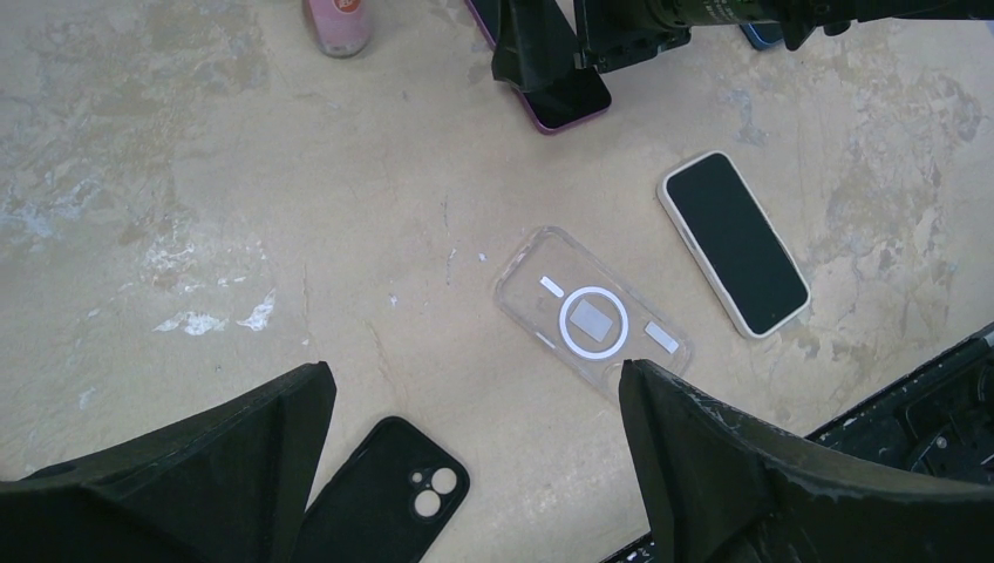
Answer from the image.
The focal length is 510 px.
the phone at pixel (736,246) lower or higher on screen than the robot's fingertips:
higher
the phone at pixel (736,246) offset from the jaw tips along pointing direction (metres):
0.215
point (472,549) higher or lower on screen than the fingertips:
lower
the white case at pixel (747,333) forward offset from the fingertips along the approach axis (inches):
6.3
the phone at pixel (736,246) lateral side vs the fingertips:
right
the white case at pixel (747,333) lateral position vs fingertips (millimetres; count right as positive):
+200
